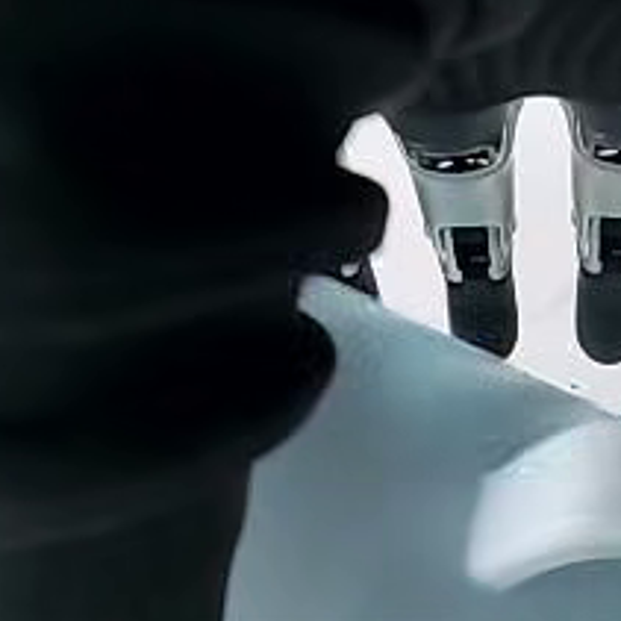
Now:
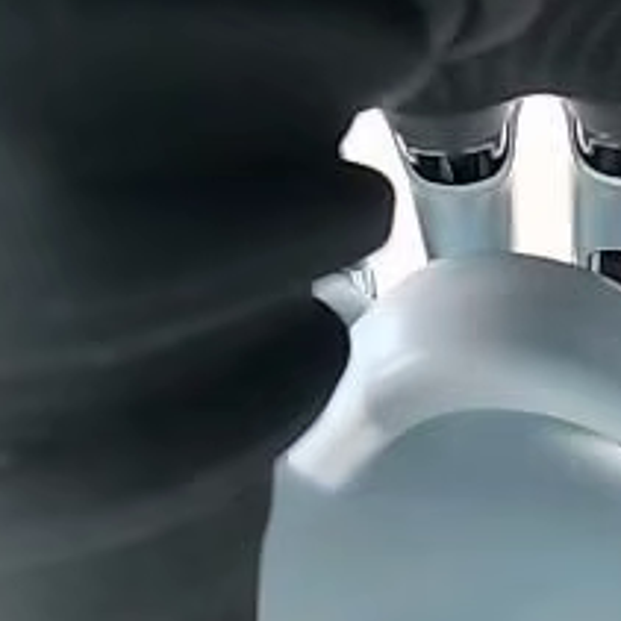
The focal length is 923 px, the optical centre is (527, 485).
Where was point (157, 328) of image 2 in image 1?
on the gripper
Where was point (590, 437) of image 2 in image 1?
out of view
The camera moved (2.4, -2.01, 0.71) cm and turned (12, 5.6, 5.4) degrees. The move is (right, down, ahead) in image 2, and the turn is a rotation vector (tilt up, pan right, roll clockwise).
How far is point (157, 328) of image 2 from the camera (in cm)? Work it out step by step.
Same point in image 1: it moves with the camera, so can't triangulate
Depth ≈ 5.3 cm
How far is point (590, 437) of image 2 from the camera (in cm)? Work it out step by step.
Same point in image 1: out of view, so can't triangulate
Depth ≈ 11.5 cm
